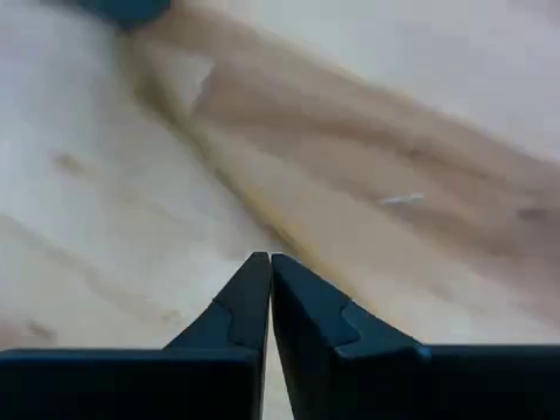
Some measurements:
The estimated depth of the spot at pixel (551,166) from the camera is 0.164m.
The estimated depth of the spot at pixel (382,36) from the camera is 0.168m.
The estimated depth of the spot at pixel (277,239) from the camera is 0.179m.
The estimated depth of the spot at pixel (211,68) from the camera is 0.178m.
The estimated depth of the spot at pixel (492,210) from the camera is 0.167m.
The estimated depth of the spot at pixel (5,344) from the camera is 0.200m.
